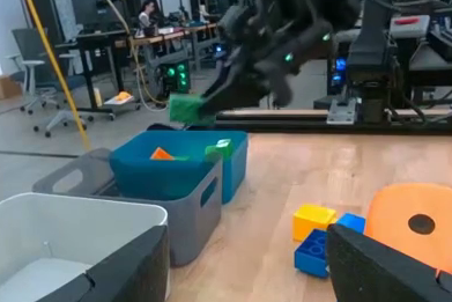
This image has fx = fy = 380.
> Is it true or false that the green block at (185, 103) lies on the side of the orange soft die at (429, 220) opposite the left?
false
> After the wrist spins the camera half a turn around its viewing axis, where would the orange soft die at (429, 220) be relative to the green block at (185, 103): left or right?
left
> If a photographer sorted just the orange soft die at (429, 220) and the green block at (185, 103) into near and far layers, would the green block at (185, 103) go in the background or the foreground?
the background
